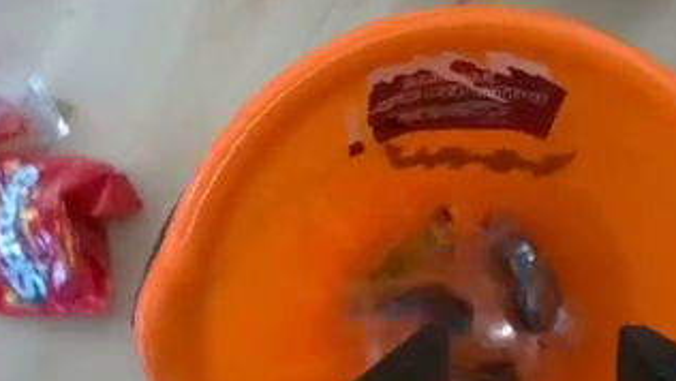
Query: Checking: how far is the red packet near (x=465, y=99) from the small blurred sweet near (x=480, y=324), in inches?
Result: around 4.4 inches
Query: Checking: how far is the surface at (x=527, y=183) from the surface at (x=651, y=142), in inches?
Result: around 3.0 inches
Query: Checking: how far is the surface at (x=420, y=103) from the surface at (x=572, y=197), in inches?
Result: around 3.0 inches
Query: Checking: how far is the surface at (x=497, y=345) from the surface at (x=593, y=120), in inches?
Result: around 4.6 inches
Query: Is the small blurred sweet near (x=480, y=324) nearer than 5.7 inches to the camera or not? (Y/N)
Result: N
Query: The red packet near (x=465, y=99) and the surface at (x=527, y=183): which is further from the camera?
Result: the surface at (x=527, y=183)
